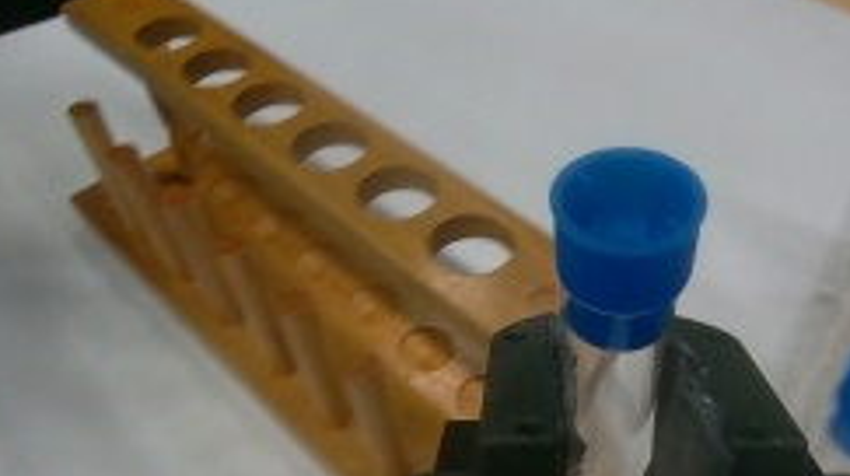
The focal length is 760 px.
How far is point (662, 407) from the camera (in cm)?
9.3
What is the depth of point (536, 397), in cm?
8.1
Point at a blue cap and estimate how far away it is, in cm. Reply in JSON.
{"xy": [624, 194], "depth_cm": 7.1}
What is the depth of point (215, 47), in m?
0.25
